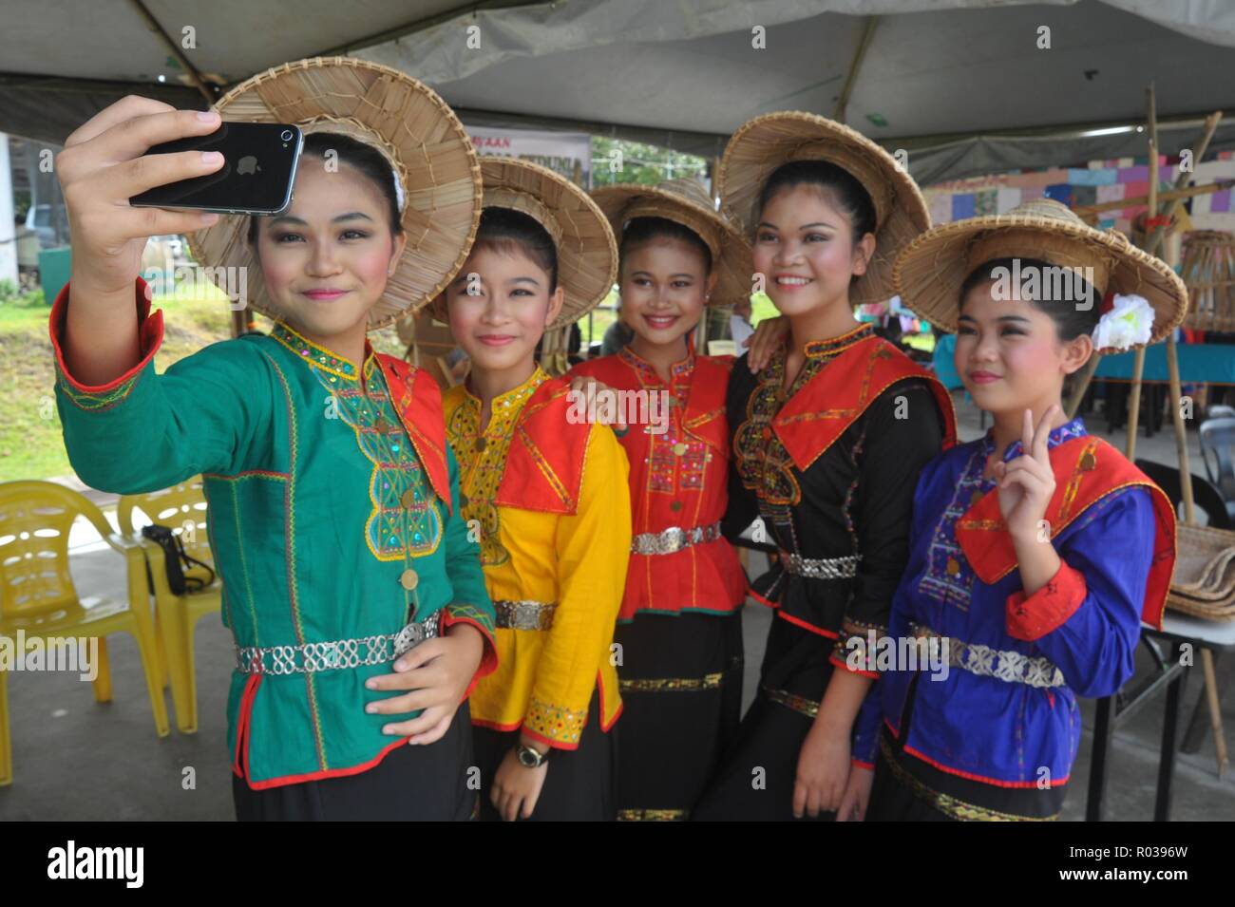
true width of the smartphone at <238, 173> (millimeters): 66
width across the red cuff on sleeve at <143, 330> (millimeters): 81
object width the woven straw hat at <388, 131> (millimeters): 289
